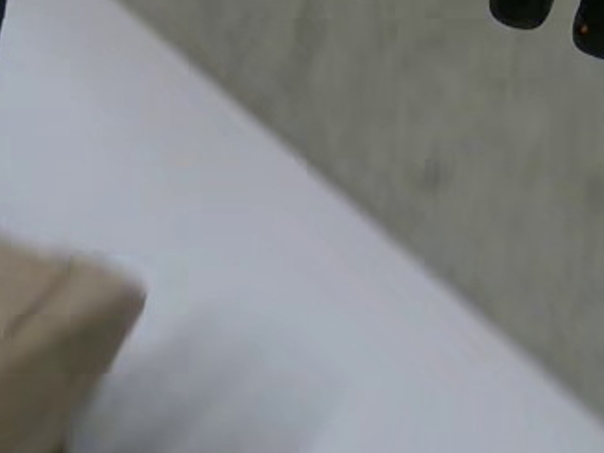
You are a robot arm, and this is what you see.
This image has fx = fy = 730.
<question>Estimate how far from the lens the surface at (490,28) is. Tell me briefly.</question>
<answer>The distance from the camera to the surface at (490,28) is 24.8 in.</answer>
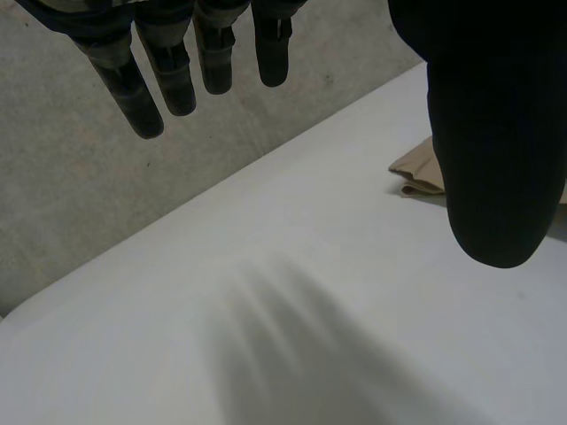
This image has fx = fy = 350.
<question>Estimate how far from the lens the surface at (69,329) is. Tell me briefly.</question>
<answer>The distance from the camera to the surface at (69,329) is 17.5 in.</answer>
